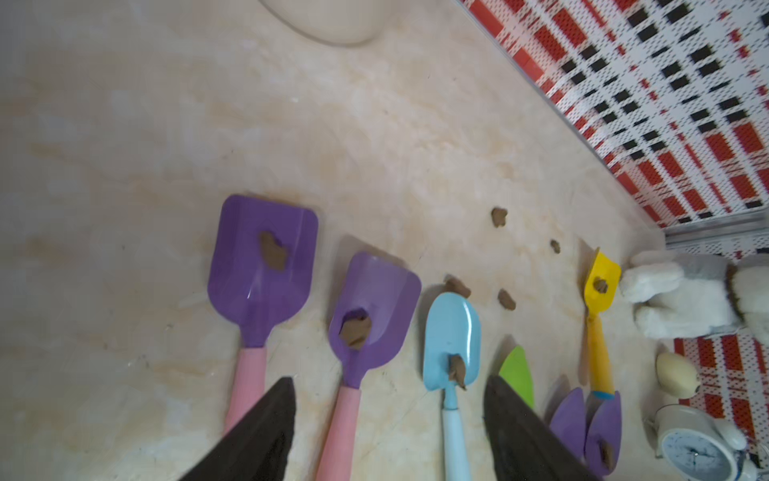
How far left/right must the TCP travel to sit in line with the purple trowel at (257, 294)?
Answer: 3.9 inches left
how far in front of the tool tip is the purple trowel at (257, 294), along the approach
Answer: About 4.0 inches
